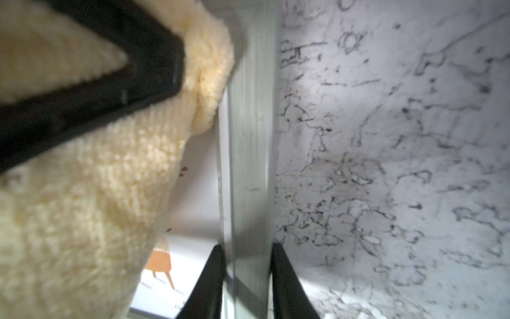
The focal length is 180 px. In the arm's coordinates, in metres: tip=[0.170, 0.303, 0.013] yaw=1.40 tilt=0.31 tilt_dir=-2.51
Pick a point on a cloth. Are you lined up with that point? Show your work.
Cloth: pixel (82, 207)
Spot straight below the gripper: (250, 257)
Offset right in the image ≈ -0.035 m
Offset up in the image ≈ 0.048 m
Image right, in the arm's axes = (cos(yaw), sin(yaw)) = (cos(1.40), sin(1.40)) = (0.170, 0.985)
Image up, in the arm's axes = (-sin(yaw), cos(yaw)) = (-0.985, 0.170)
Move = offset right · image right + offset up · image up = -0.035 · (0.170, 0.985) + 0.048 · (-0.985, 0.170) = (-0.053, -0.026) m
Target = tip + move = (0.170, 0.303) + (-0.053, -0.026) = (0.117, 0.277) m
Length of the move = √((-0.053)² + (-0.026)²) = 0.059 m
Lined up (within 0.02 m)? 0.059 ≥ 0.02, so no
